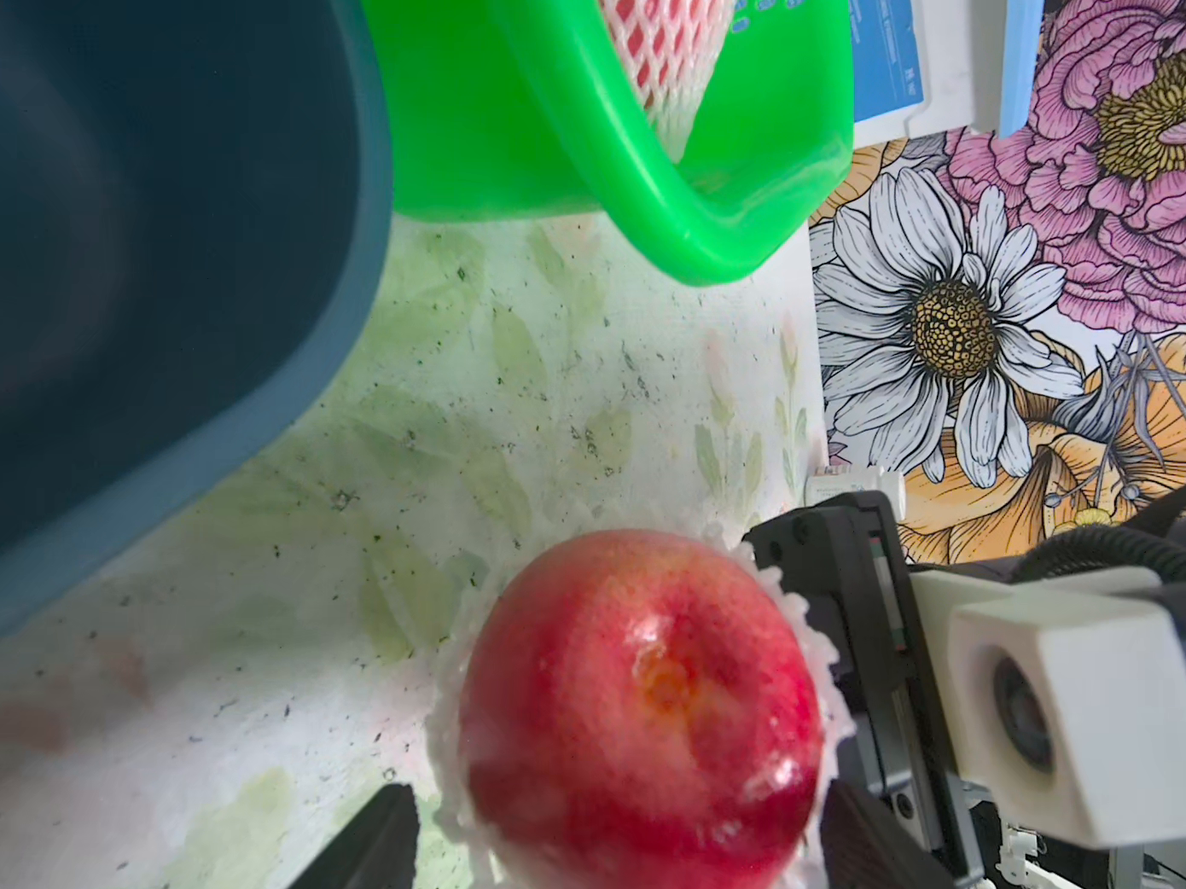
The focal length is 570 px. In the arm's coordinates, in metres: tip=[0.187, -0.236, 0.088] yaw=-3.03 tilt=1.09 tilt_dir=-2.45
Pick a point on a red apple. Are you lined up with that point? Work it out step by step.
Red apple: at (642, 719)
Spot straight below the gripper: (628, 816)
Error right in the picture ≈ -0.006 m, ignoring height (the point only appears right of the landing spot because of the viewpoint)
Error up in the picture ≈ 0.017 m
Picture right, in the arm's axes = (cos(yaw), sin(yaw)) = (cos(-3.03), sin(-3.03)) = (-0.994, -0.111)
Picture up, in the arm's axes = (-sin(yaw), cos(yaw)) = (0.111, -0.994)
Move = error right × picture right + error up × picture up = -0.006 × (-0.994, -0.111) + 0.017 × (0.111, -0.994) = (0.008, -0.016) m
Goal = tip + move = (0.187, -0.236) + (0.008, -0.016) = (0.195, -0.252) m
Length of the move = √(0.008² + (-0.016)²) = 0.018 m
Lined up (within 0.02 m)? 0.018 < 0.02, so yes
